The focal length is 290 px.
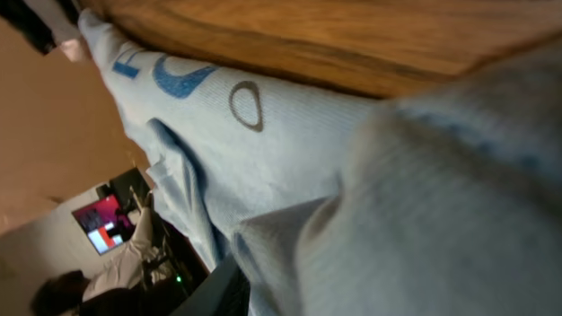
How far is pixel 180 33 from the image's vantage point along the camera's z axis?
0.127 m

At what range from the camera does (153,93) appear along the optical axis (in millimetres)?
124

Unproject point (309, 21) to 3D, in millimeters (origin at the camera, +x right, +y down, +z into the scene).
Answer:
(6, -29, 62)

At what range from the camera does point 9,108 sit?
2.203ft

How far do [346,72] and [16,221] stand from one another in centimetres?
102.9

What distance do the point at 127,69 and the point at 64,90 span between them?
0.757 metres

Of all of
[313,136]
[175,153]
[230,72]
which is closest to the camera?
[313,136]

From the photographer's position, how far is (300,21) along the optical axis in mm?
64

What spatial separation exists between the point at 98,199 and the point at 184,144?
10.535 feet

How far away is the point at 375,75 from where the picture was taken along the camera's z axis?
2.12 inches

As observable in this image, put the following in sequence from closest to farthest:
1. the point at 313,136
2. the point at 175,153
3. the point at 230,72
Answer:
1. the point at 313,136
2. the point at 230,72
3. the point at 175,153

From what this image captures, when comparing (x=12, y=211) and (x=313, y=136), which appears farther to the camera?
(x=12, y=211)

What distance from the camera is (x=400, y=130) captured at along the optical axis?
0.159ft

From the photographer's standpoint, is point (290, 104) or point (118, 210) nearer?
point (290, 104)

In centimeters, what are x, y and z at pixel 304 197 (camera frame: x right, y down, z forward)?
(0.6, 1.0, 7.7)

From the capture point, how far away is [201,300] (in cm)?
6.0

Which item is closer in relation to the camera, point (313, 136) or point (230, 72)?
point (313, 136)

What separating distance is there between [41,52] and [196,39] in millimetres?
506

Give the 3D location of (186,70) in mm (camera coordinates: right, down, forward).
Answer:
(-34, -31, 103)

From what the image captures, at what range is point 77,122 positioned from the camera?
764mm

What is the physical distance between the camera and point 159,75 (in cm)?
11.5

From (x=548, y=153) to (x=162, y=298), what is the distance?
494mm
